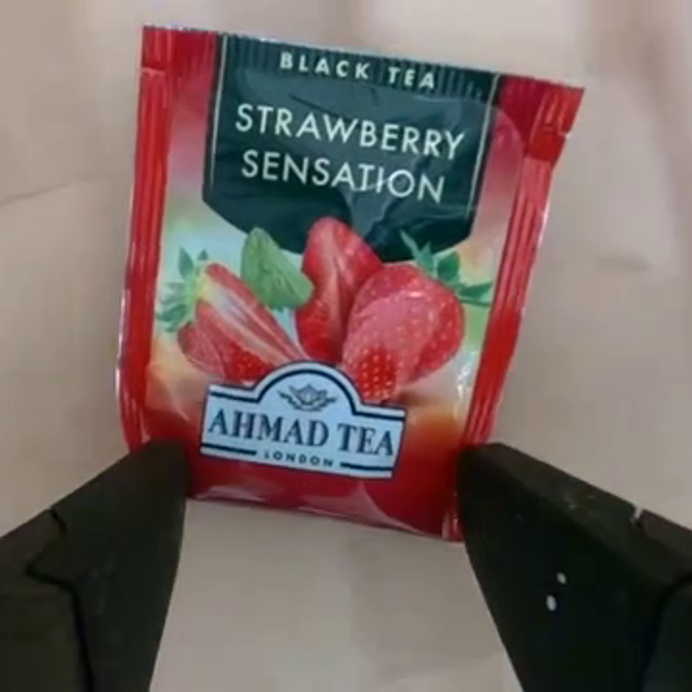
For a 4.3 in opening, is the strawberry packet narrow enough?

yes

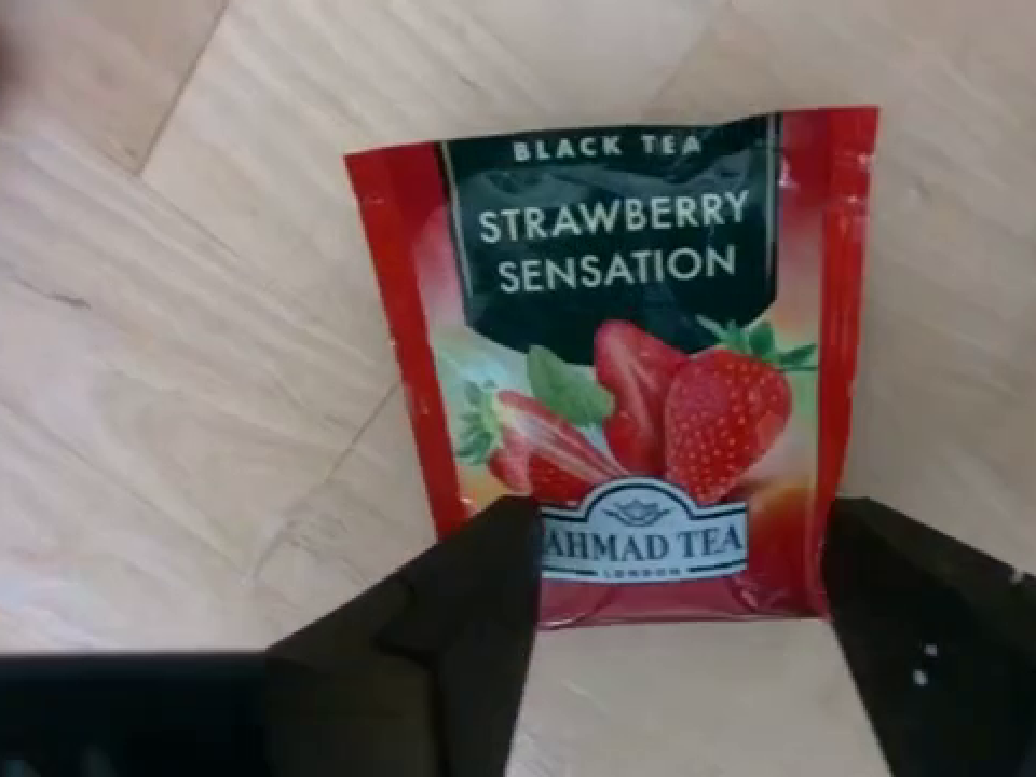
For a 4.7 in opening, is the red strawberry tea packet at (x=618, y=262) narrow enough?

yes

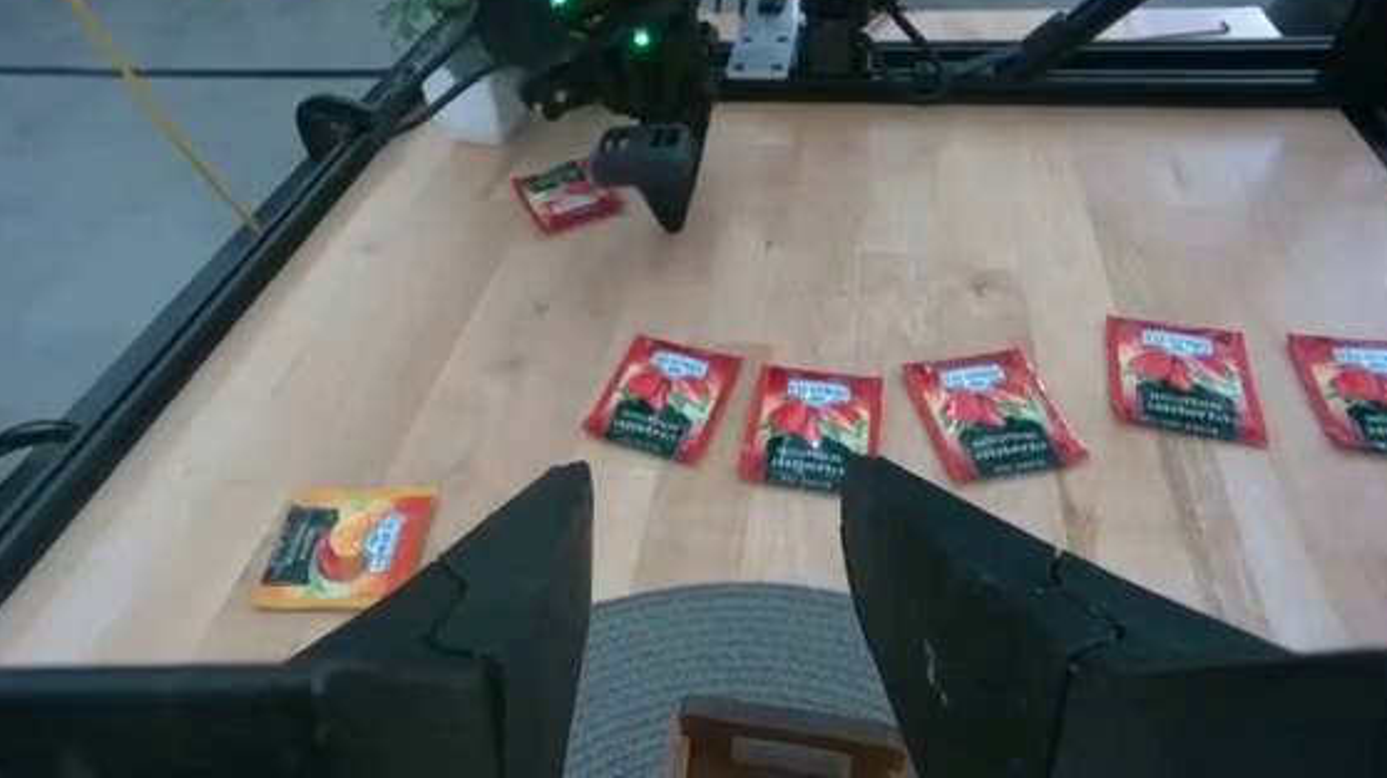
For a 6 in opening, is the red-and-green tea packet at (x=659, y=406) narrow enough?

yes

